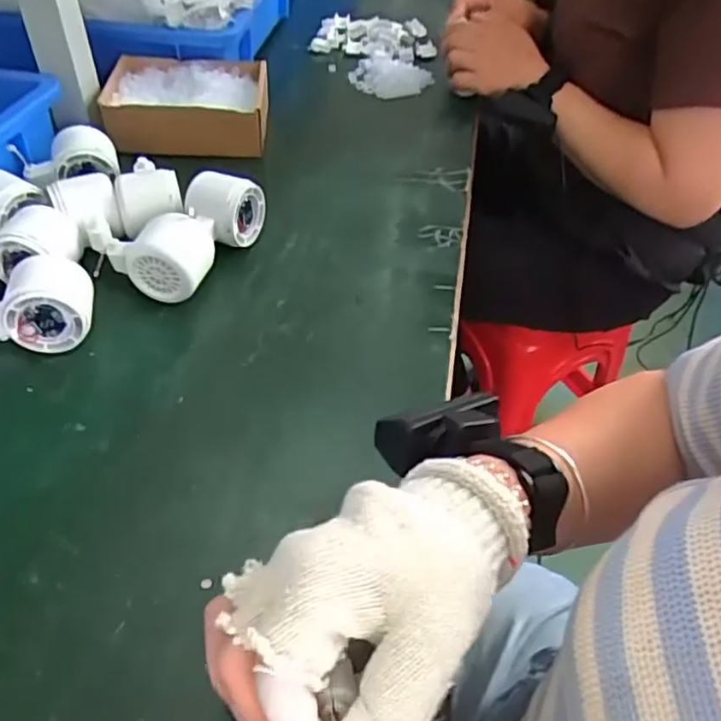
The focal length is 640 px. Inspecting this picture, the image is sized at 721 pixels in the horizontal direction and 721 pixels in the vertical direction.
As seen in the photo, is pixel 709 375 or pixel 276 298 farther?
pixel 276 298

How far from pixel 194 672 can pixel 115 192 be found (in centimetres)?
41.8

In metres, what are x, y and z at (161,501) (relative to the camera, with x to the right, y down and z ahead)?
(-0.125, 0.088, 0.401)

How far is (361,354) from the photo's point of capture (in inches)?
19.97

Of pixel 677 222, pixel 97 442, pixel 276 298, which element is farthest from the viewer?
pixel 677 222

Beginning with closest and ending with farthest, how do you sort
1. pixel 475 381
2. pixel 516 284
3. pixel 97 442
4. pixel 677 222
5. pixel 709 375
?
pixel 709 375 → pixel 97 442 → pixel 677 222 → pixel 516 284 → pixel 475 381

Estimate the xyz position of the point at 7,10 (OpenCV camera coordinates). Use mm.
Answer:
(-431, -426, 808)

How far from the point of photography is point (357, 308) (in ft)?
1.77

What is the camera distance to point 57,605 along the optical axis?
0.35m

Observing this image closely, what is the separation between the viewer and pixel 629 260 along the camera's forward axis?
0.87 m

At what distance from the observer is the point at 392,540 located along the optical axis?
9.81 inches

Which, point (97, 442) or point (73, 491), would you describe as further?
point (97, 442)

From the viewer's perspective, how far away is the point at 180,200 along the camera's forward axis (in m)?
0.58

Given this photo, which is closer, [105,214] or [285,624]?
[285,624]

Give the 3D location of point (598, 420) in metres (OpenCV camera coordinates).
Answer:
(0.133, 0.034, 0.358)

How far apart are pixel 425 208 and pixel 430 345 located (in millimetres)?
198

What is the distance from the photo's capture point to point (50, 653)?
333mm

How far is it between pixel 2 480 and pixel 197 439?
4.80 inches

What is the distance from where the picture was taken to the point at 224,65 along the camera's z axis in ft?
2.58

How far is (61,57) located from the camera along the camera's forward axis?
69.2 cm

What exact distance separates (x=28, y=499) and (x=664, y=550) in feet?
1.17

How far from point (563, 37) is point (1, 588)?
33.17 inches
